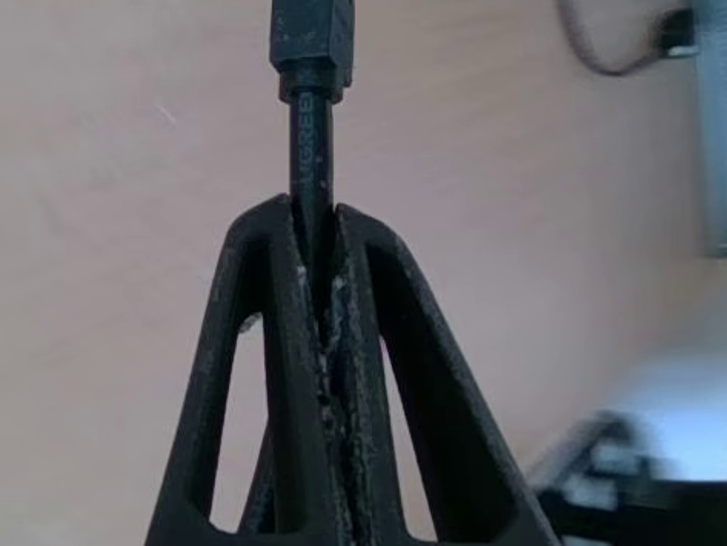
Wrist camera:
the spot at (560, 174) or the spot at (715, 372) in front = the spot at (560, 174)
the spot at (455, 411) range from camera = 10.1 cm
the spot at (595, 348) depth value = 56.4 cm
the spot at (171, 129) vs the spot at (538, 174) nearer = the spot at (171, 129)
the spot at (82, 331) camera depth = 27.6 cm
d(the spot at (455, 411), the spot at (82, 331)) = 19.6 cm
